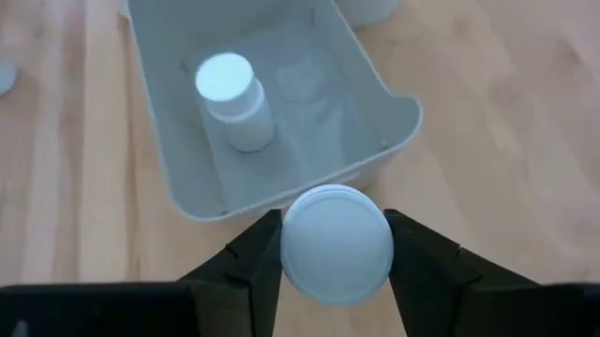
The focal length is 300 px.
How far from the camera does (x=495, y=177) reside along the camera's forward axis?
8.56 inches

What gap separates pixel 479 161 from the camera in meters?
0.223

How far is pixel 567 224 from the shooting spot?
0.662ft

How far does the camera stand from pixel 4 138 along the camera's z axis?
275mm

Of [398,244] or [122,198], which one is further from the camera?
[122,198]

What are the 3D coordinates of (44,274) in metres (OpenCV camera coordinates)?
(-0.196, 0.080, 0.228)

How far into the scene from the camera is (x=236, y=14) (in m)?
0.265

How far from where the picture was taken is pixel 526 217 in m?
0.206

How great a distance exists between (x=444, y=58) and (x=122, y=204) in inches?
11.53

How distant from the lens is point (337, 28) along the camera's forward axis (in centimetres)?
23.4

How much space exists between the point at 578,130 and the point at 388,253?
0.230 meters

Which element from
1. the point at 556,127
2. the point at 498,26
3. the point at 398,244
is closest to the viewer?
the point at 398,244

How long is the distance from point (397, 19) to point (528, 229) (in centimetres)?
20.4

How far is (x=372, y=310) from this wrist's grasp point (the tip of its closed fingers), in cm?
11.9

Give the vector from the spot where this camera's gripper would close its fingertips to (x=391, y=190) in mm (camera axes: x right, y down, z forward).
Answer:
(56, -3, 113)

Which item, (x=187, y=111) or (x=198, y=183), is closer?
(x=198, y=183)

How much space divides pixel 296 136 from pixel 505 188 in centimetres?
15.8

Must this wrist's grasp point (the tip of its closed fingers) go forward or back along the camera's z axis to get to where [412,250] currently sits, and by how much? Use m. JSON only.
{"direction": "back", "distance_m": 0.032}

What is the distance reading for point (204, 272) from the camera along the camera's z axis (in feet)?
0.201

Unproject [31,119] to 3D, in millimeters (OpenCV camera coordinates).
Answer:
(-253, -48, 279)

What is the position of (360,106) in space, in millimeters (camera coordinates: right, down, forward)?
(48, -52, 246)

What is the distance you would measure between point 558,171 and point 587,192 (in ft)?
0.070

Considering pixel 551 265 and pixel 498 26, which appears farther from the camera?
pixel 498 26

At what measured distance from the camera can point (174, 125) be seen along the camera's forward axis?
20.5 centimetres

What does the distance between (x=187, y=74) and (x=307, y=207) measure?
0.223 meters

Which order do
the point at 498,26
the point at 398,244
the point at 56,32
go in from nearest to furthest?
1. the point at 398,244
2. the point at 498,26
3. the point at 56,32

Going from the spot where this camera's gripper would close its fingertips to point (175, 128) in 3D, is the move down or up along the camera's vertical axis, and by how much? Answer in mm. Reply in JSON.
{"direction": "up", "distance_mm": 47}
